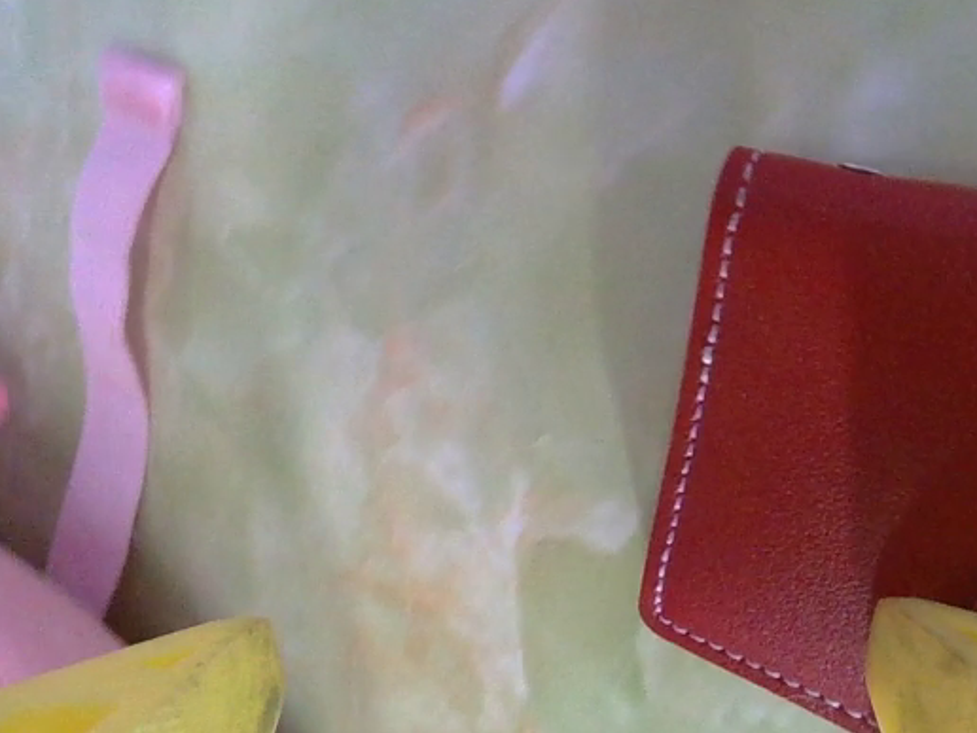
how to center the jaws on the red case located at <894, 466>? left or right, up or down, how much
right 4.1 cm, up 2.0 cm

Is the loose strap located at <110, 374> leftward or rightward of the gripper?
left

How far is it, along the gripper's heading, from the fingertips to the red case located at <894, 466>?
1.1 cm

